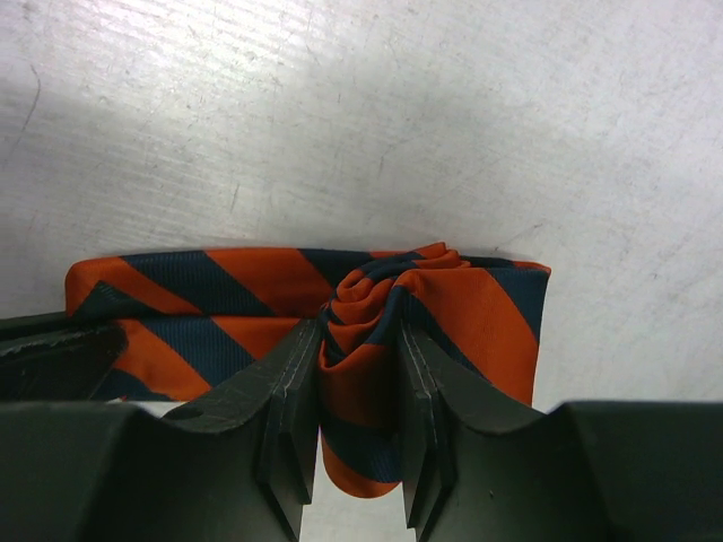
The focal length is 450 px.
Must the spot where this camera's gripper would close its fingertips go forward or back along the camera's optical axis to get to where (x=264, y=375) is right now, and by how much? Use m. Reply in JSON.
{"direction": "back", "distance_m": 0.056}

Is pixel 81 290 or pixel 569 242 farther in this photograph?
pixel 569 242

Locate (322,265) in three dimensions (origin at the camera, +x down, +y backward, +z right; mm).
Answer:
(-1, -165, -14)

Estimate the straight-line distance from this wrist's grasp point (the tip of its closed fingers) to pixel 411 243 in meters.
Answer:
0.044

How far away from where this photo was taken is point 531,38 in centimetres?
15.2

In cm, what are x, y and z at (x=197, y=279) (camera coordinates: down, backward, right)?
(0.4, -15.9, -5.8)

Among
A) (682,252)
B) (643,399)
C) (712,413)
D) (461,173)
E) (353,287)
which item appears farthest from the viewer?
(643,399)

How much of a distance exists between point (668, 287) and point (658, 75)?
0.295ft

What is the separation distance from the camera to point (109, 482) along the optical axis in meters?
0.030

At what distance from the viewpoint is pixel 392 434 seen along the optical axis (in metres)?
0.131

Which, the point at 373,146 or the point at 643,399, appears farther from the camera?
the point at 643,399

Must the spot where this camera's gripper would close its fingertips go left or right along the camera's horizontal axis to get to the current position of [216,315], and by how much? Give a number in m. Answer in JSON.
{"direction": "left", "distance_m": 0.050}

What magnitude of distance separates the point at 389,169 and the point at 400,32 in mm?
45

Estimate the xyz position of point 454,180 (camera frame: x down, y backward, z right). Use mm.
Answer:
(-33, -166, 36)

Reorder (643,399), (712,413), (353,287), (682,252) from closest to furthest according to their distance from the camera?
1. (712,413)
2. (353,287)
3. (682,252)
4. (643,399)

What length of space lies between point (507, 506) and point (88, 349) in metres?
0.148

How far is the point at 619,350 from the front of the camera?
0.204 meters

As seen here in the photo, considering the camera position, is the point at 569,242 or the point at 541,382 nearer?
the point at 569,242

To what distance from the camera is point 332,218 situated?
166mm

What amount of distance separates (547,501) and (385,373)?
0.307 feet

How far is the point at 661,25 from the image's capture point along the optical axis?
0.155 m

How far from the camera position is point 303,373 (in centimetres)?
9.6

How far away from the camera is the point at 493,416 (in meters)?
0.070

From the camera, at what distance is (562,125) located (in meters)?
0.163

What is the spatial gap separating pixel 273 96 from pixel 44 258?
10.1cm

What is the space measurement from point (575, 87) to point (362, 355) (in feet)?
0.406

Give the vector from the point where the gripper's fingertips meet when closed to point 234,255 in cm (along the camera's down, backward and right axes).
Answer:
(-2.4, -1.1, -4.2)
